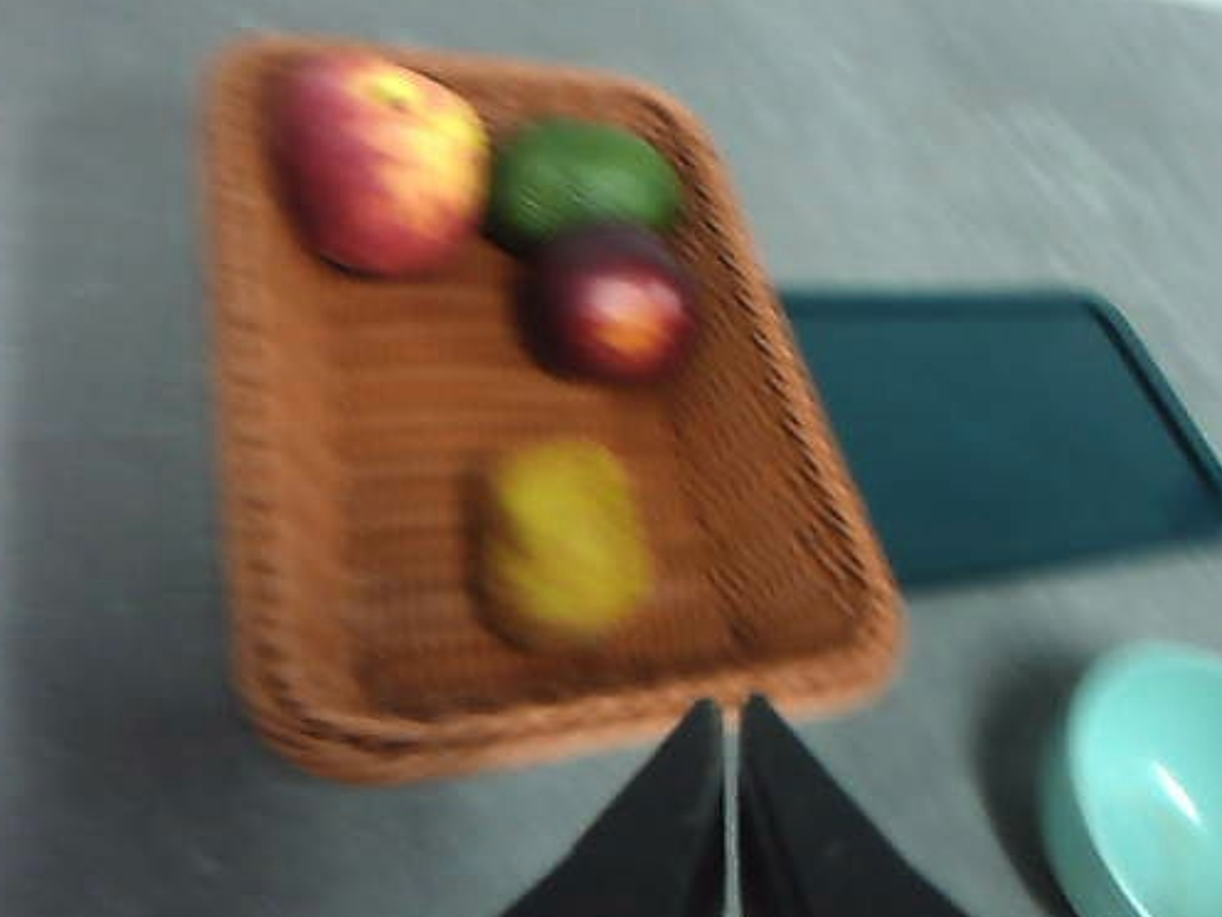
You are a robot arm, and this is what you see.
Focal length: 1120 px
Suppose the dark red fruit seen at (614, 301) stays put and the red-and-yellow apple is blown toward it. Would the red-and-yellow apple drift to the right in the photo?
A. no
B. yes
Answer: B
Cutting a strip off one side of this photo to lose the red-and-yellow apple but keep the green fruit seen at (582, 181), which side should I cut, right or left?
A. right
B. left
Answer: B
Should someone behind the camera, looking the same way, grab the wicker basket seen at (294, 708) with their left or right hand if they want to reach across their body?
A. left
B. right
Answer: B
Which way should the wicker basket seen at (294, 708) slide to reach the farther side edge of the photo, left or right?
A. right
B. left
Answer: A
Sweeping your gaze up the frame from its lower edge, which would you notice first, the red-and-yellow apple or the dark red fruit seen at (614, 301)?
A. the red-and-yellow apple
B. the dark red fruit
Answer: B
